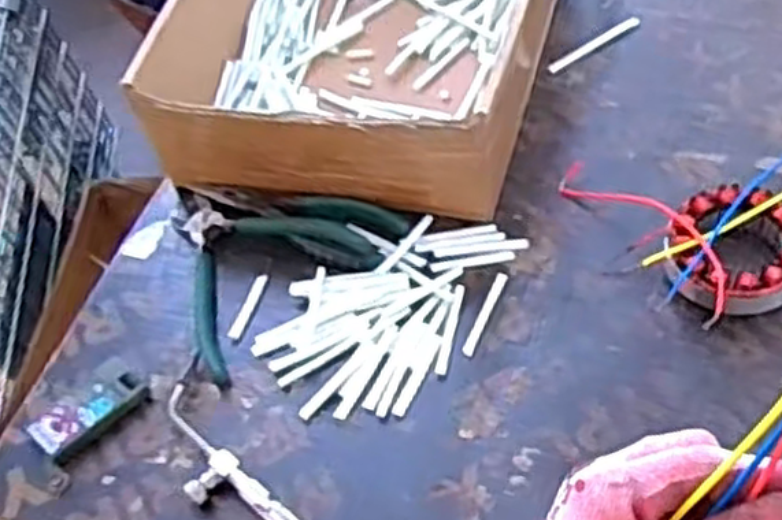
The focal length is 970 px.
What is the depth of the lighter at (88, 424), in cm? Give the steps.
Edges: (39, 449), (136, 377)
Real size ≈ 7.2 cm
Apparent size = √((136 - 39)² + (449 - 377)²) = 121 px
Distance = focal length × real size / apparent size = 970 × 7.2 / 121 = 57.7 cm
